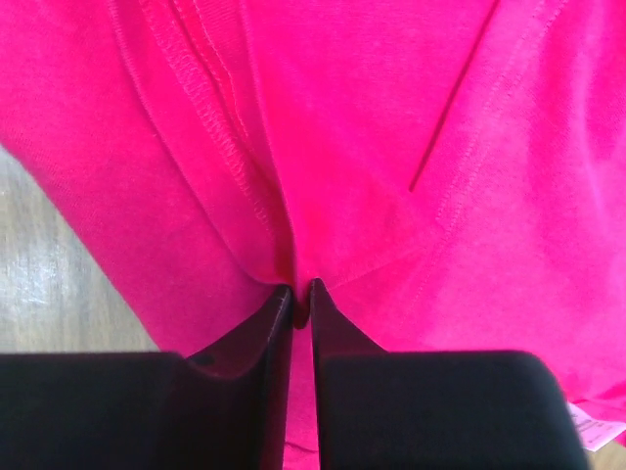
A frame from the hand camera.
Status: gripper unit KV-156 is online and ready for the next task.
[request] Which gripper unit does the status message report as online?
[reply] The status message reports that unit KV-156 is online.
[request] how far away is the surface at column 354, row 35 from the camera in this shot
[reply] 12.6 cm.
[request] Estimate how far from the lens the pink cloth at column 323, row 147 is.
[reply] 13.2 cm.
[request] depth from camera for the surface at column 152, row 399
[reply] 3.2 cm.
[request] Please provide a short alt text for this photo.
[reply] Black gripper pinching bright pink fabric
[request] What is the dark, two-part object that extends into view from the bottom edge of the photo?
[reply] A pair of gripper fingers
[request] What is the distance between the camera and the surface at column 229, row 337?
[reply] 9.1 cm.
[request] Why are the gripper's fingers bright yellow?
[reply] The gripper's fingers are not yellow; they are black.
